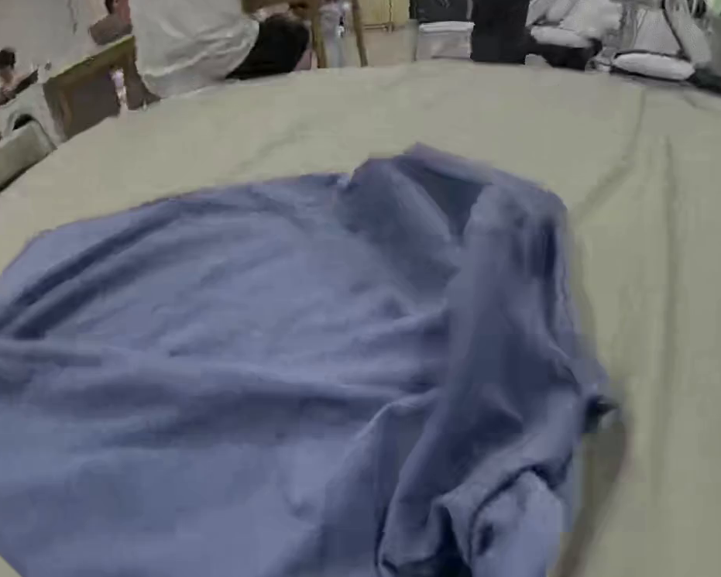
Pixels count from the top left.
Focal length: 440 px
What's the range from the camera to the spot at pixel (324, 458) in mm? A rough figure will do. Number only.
162
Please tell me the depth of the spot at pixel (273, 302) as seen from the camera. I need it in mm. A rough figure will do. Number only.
243
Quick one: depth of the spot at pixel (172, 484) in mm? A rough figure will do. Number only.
172
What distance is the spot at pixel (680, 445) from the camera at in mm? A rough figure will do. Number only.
143
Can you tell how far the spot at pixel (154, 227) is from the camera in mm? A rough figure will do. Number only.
372
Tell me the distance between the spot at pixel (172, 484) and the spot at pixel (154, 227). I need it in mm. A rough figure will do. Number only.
260
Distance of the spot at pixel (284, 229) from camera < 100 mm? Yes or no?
No.
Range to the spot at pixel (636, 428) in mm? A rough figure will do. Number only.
155
